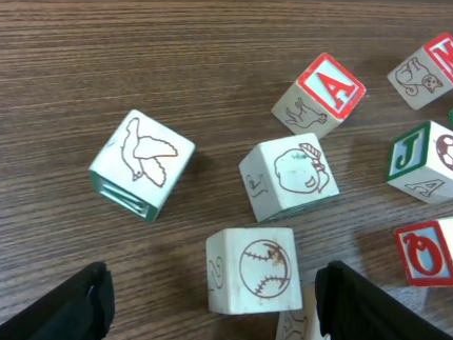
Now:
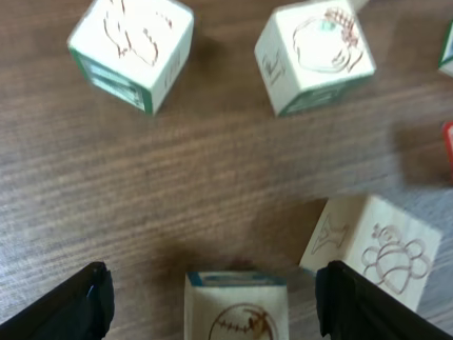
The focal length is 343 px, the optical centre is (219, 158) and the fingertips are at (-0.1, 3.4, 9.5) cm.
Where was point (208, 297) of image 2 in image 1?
out of view
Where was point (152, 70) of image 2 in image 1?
[160, 190]
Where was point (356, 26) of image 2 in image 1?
[323, 155]
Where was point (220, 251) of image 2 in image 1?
out of view
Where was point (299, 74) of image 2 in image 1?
[280, 195]
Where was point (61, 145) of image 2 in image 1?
[65, 249]
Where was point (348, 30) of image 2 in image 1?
[317, 158]
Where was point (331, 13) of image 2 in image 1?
[303, 144]
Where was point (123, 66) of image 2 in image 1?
[136, 187]
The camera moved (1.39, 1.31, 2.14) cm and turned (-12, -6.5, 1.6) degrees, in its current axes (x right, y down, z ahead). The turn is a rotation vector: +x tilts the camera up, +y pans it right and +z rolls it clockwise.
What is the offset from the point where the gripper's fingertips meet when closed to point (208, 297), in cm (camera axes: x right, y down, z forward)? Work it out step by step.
Match in image 1: out of view, so can't triangulate
Depth by eye ≈ 9.6 cm
Right of the camera = (x - centre x) * depth / focal length = (208 - 219) * 9.6 / 343 = -0.3 cm
Down from the camera = (y - centre y) * depth / focal length = (297 - 158) * 9.6 / 343 = 3.9 cm
Offset = (right, down, depth) - fingertips = (-0.3, 3.9, 9.6) - (-0.1, 3.4, 9.5) = (-0.2, 0.5, 0.1) cm
Between the fingers? yes
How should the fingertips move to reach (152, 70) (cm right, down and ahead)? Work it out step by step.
Match in image 1: (160, 190)
Lens distortion: small
Corrected for the turn = (160, 190) rotated by (12, 6.5, -1.6) degrees = (199, 119)
Shift in y = 119 - 70 = 49 px
Pixels from centre = 119 - 158 = -39 px
Depth = (focal length * move down - pixels from centre * move ahead) / shift = (343 * 1.31 - (-39) * 2.14) / 49 = (449.33 - (-83.46)) / 49 = 532.79 / 49 = 10.9 cm
Right of the camera = (x - centre x) * depth / focal length = (152 - 219) * 10.9 / 343 = -2.1 cm
Down from the camera = (y - centre y) * depth / focal length = (70 - 158) * 10.9 / 343 = -2.8 cm
Offset = (right, down, depth) - fingertips = (-2.1, -2.8, 10.9) - (-0.1, 3.4, 9.5) = (-2.0, -6.2, 1.4) cm
Between the fingers? no
